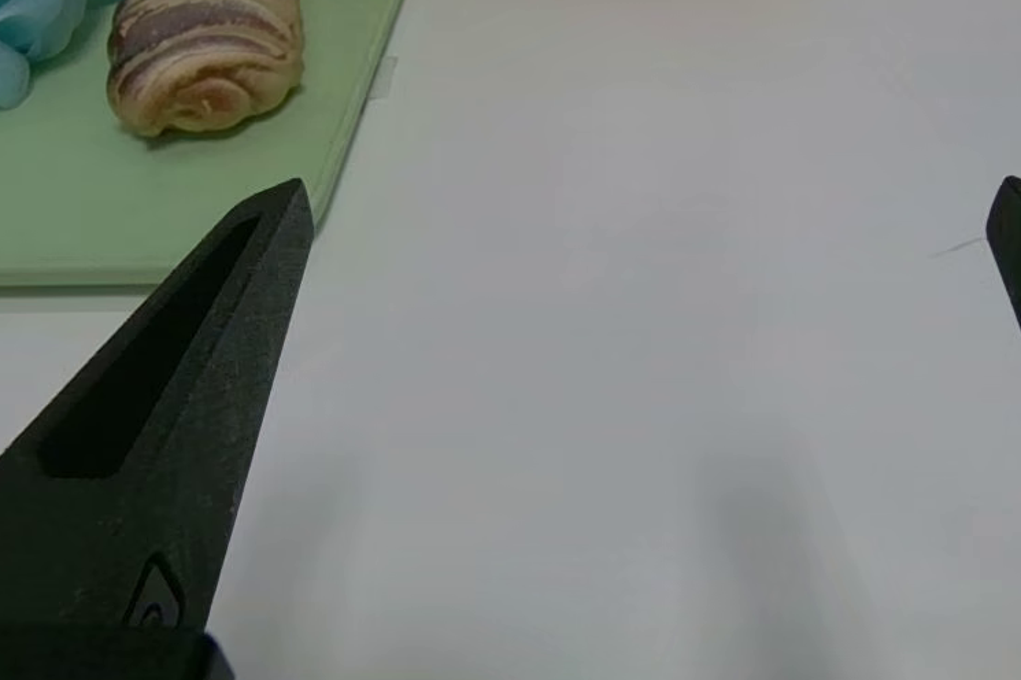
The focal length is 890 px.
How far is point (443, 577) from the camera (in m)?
0.192
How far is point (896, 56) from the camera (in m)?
0.342
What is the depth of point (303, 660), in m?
0.180
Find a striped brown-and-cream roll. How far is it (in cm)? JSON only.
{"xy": [207, 45], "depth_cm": 29.7}
